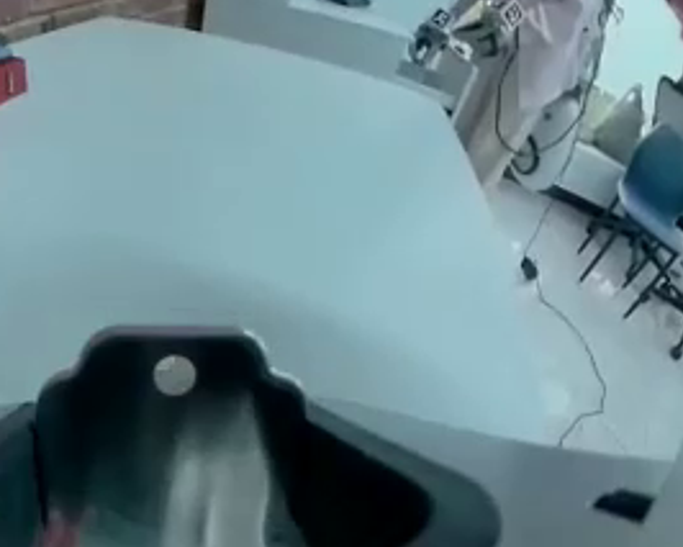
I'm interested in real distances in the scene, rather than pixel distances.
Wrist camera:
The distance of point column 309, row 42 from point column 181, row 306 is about 108 cm.
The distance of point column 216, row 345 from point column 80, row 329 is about 10 cm.
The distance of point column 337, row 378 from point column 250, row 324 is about 5 cm.
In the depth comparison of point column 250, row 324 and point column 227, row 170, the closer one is point column 250, row 324.
